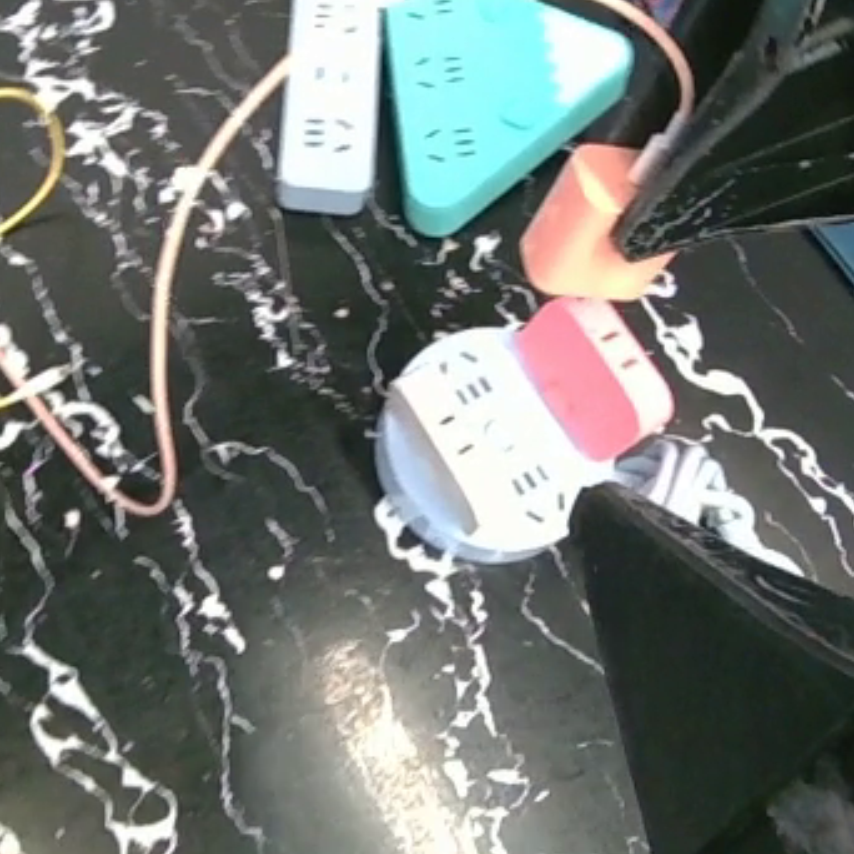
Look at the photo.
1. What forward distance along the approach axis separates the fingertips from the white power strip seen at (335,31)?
Approximately 36.3 centimetres.
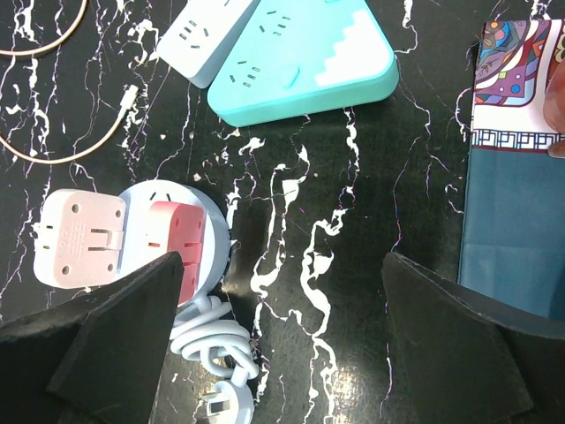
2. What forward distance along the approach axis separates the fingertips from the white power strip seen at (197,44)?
Approximately 19.1 centimetres.
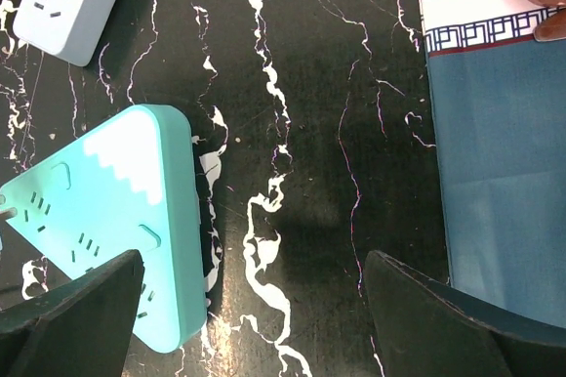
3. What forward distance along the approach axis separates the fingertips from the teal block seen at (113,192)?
Approximately 5.9 centimetres.
